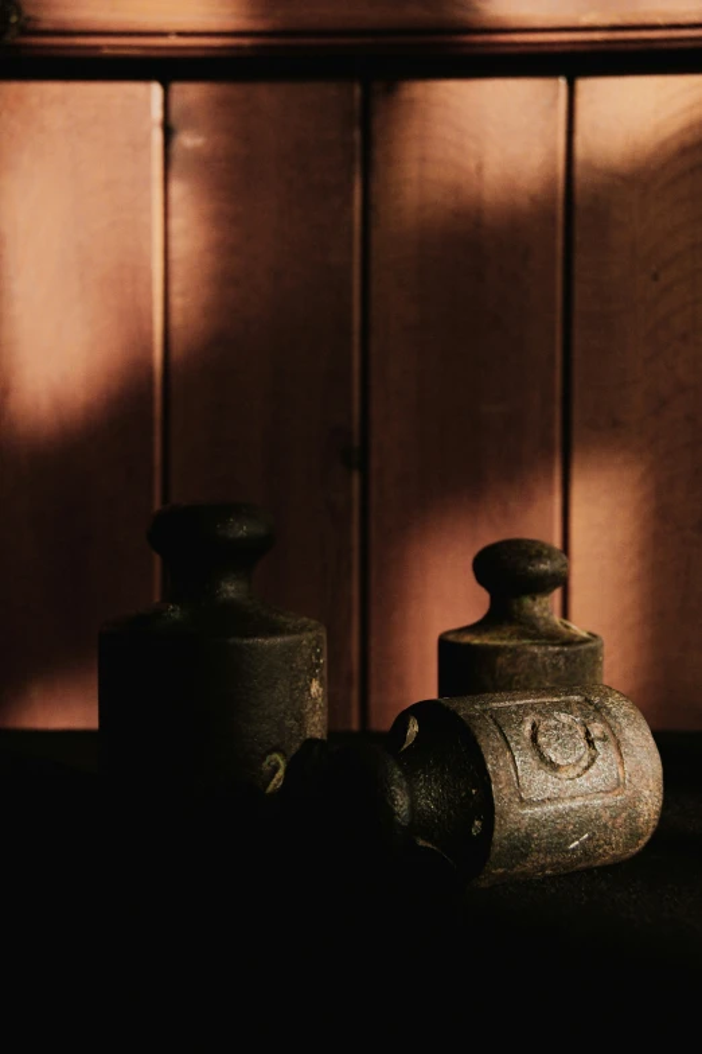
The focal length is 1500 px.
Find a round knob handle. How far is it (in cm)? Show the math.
Pixel: (521, 568)
Edge pixels: (474, 568), (566, 567)
Apparent size = sqrt((566 - 474)**2 + (568 - 567)**2) = 92 px
Actual size ~ 4.1 cm
Distance from the camera = focal length * actual size / apparent size = 1500 * 4.1 / 92 = 66.8 cm
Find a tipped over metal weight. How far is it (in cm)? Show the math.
Pixel: (530, 781)
Edge pixels: (404, 776), (662, 784)
Apparent size = sqrt((662 - 404)**2 + (784 - 776)**2) = 258 px
Actual size ~ 9.5 cm
Distance from the camera = focal length * actual size / apparent size = 1500 * 9.5 / 258 = 55.2 cm
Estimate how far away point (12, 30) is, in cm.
72.2
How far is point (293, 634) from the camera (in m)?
0.609
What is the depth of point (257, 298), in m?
0.749
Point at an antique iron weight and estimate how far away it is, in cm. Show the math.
Pixel: (209, 665)
Edge pixels: (190, 794), (227, 504)
Apparent size = sqrt((227 - 190)**2 + (794 - 504)**2) = 292 px
Actual size ~ 11.8 cm
Distance from the camera = focal length * actual size / apparent size = 1500 * 11.8 / 292 = 60.6 cm
